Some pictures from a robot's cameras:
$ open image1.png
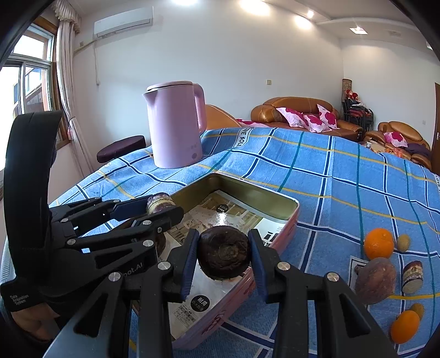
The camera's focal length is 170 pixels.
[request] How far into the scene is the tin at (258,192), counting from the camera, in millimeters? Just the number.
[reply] 223
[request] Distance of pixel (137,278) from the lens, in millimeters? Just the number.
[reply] 68
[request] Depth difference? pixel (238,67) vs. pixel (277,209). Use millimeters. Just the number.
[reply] 1763
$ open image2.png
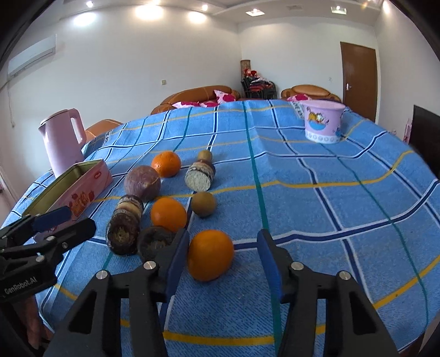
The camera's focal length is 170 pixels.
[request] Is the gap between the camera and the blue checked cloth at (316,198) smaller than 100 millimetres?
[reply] no
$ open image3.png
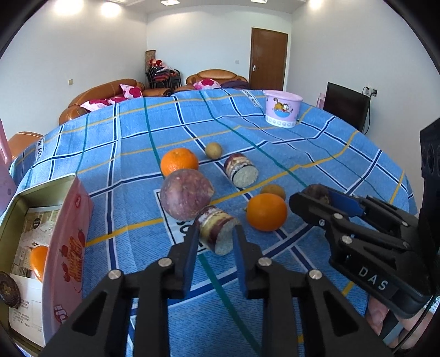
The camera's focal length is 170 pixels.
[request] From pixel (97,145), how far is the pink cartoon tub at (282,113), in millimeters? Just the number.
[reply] 422
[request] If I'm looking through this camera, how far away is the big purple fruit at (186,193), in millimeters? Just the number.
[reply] 136
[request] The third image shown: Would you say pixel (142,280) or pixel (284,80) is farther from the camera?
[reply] pixel (284,80)
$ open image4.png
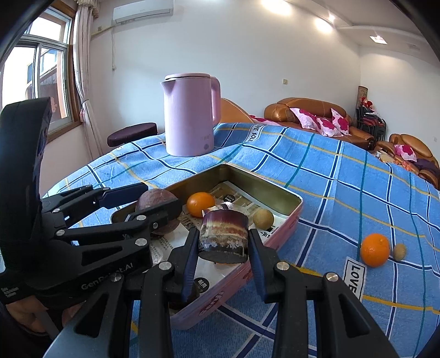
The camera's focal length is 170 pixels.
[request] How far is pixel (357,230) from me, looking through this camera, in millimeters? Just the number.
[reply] 188
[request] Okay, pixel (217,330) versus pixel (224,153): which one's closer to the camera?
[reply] pixel (217,330)
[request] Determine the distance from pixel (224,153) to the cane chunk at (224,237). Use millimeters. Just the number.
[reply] 316
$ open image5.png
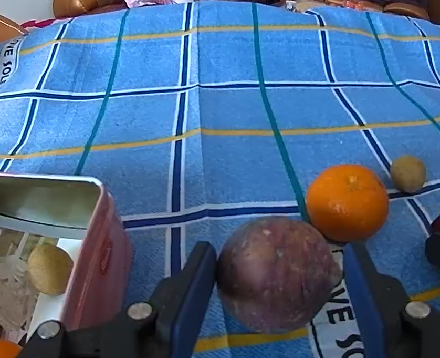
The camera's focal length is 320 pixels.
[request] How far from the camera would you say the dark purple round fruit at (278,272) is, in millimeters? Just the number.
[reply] 104
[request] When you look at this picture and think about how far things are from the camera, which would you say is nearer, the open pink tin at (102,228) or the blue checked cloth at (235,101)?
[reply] open pink tin
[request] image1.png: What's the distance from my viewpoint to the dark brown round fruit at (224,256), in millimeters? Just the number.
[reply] 100
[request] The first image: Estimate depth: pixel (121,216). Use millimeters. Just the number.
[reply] 144
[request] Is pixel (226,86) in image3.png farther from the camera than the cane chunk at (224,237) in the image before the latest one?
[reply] yes
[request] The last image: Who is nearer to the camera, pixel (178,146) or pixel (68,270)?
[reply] pixel (68,270)
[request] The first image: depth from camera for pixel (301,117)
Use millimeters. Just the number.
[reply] 1977
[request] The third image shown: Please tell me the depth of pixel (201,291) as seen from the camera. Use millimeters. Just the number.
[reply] 108
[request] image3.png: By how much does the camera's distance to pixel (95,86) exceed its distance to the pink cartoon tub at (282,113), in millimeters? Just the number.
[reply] 1513
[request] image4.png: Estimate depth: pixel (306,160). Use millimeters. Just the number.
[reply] 351
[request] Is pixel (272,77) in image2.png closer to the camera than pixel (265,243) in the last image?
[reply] no
